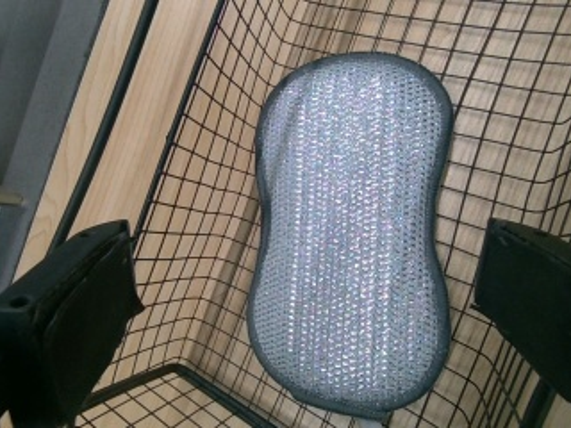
Find the basket and give the pixel.
Answer:
<543, 107>
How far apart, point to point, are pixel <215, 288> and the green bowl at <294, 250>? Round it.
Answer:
not in view
What distance is there between pixel <302, 173> and pixel <25, 59>? Round it.
Answer:
~1.49 m
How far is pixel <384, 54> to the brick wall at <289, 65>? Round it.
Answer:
not visible
